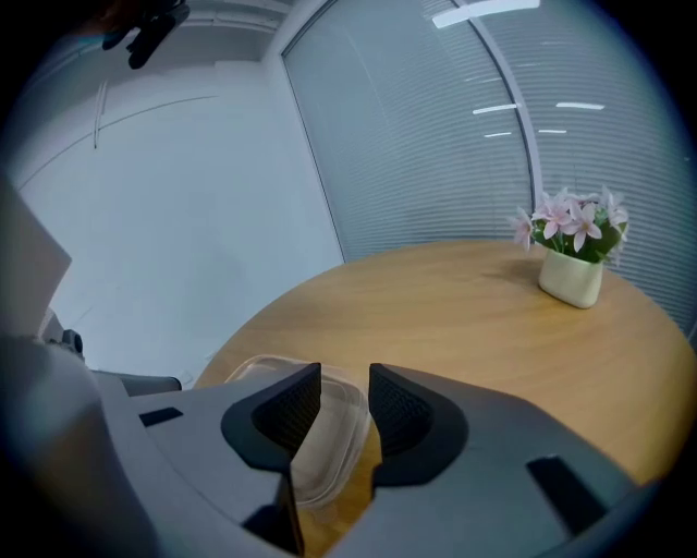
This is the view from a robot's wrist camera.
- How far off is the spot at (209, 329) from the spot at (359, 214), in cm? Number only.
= 111.5
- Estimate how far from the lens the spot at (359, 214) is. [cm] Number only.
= 86.2
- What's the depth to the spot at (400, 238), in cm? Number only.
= 76.3
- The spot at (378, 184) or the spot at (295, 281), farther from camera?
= spot at (295, 281)
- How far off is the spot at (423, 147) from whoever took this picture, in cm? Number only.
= 50.2
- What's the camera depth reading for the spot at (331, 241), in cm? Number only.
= 108.5
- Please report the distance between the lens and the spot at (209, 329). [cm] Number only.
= 79.6
